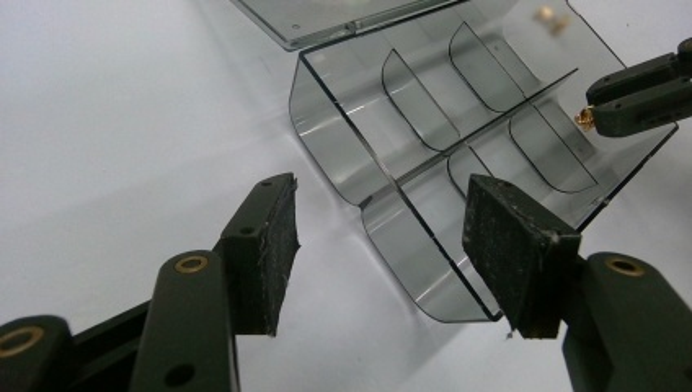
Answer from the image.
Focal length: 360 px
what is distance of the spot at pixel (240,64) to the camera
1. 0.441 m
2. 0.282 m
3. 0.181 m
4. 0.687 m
3
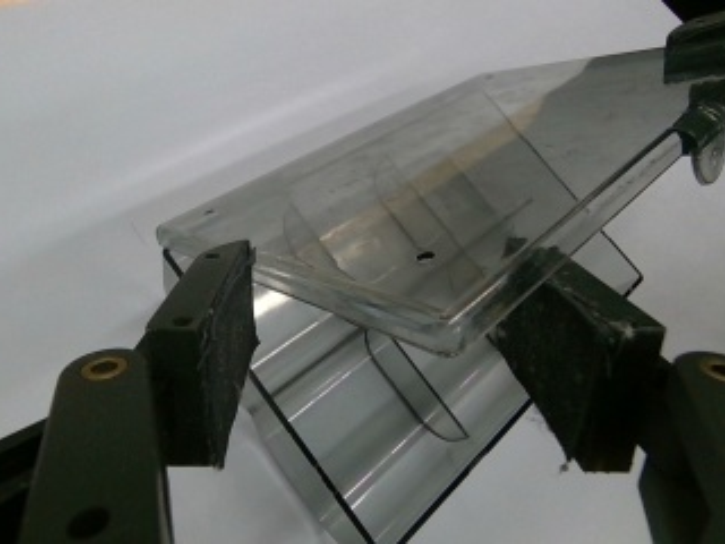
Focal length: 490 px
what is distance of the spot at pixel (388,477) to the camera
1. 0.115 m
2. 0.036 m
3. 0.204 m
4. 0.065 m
3
